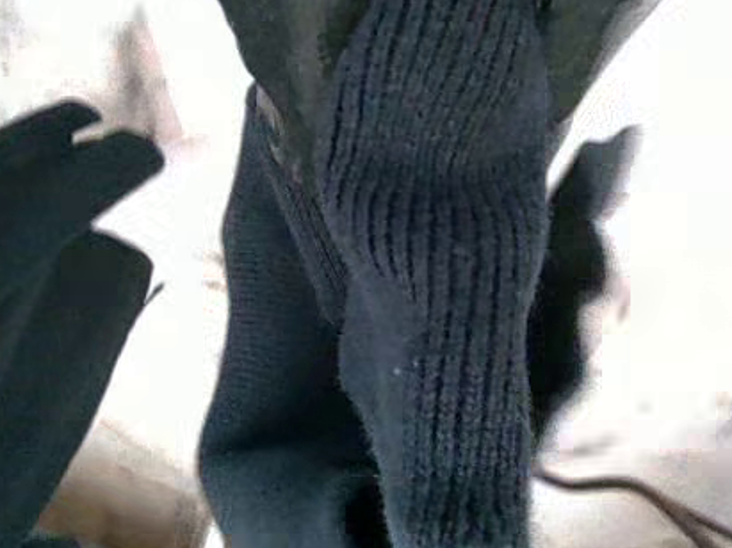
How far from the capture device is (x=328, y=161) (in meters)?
0.06

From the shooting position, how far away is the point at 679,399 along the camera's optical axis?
104.8cm

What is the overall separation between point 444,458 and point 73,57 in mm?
882

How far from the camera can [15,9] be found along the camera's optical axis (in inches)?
31.44

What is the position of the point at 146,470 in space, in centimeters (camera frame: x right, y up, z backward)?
(-37.1, -33.4, -123.8)

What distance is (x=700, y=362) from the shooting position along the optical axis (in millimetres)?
1004

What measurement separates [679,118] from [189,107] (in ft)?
1.92

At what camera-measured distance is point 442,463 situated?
6.2cm

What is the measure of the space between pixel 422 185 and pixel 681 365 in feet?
3.50

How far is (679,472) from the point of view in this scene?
3.750 ft

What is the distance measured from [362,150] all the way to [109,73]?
0.86m

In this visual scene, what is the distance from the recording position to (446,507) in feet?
0.20

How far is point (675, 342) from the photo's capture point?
986 millimetres

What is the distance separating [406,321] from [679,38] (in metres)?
0.82

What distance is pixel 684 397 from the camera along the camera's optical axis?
1.04 m

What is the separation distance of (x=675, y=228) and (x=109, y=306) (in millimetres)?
682

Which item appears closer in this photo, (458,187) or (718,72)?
(458,187)

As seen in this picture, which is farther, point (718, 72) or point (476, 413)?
point (718, 72)

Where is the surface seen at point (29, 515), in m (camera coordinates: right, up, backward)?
(-0.278, -0.199, -0.607)

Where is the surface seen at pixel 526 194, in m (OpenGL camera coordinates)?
(0.014, 0.007, -0.059)
